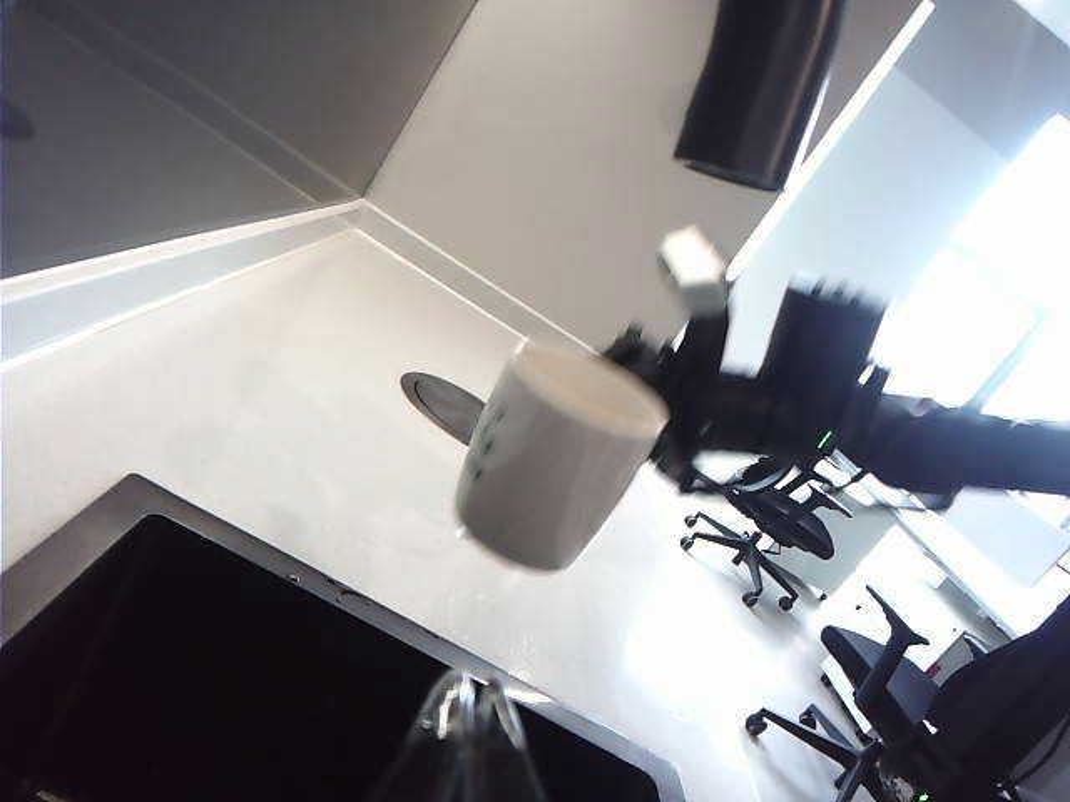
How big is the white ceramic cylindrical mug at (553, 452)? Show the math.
Real span: about 12.1 cm
Edges: (501, 553), (603, 359)
Span in the image = sqrt((603 - 501)^2 + (553 - 359)^2) = 219 px
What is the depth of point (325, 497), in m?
0.562
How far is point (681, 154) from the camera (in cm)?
15.5
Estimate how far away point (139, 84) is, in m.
0.493
